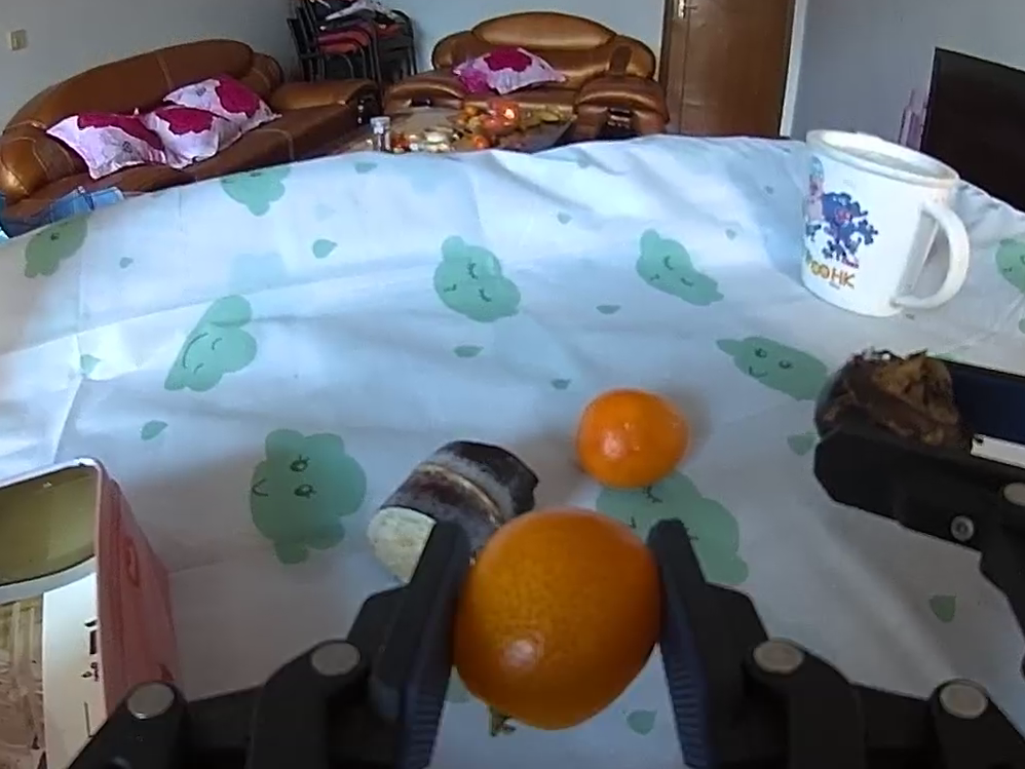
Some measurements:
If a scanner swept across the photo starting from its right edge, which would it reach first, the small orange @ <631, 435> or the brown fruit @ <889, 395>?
the brown fruit
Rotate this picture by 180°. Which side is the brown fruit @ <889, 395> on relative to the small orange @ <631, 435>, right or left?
left
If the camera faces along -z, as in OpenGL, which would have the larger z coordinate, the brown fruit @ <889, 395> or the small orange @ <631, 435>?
the brown fruit
